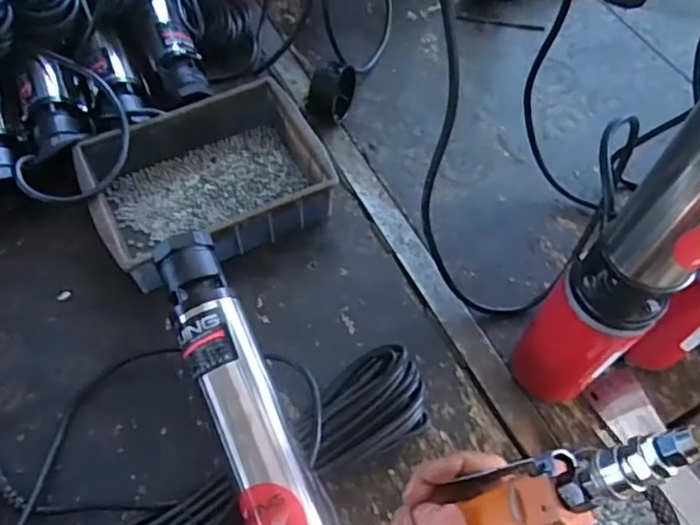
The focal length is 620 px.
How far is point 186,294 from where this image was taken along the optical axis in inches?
21.29

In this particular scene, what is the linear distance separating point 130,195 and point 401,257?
325mm

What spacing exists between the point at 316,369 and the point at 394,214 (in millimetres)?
212

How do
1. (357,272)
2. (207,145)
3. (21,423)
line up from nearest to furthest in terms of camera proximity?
(21,423), (357,272), (207,145)

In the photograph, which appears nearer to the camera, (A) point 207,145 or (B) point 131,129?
(B) point 131,129

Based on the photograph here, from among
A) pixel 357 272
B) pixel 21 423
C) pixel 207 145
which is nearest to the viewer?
pixel 21 423

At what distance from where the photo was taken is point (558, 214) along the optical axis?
2.435ft

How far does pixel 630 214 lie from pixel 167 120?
0.52 metres

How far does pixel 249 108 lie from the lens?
0.76 meters

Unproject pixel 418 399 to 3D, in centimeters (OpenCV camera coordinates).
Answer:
(6.5, 12.9, 58.1)

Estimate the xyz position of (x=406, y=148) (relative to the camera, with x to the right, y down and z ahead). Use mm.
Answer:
(72, -144, 785)

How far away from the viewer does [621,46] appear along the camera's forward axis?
924 millimetres

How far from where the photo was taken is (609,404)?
24.41 inches

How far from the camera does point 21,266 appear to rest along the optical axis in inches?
27.28

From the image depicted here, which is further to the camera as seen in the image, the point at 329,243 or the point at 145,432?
the point at 329,243

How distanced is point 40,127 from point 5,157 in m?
0.05

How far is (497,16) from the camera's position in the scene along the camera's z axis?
95.6 cm

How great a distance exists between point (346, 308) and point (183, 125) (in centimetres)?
29.4

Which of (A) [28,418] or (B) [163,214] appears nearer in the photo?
(A) [28,418]

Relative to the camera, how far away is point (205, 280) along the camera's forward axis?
550 millimetres

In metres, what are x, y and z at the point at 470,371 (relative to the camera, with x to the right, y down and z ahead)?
(0.124, 0.111, 0.633)

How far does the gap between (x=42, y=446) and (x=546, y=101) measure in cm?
73.4

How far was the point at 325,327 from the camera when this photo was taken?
0.66m
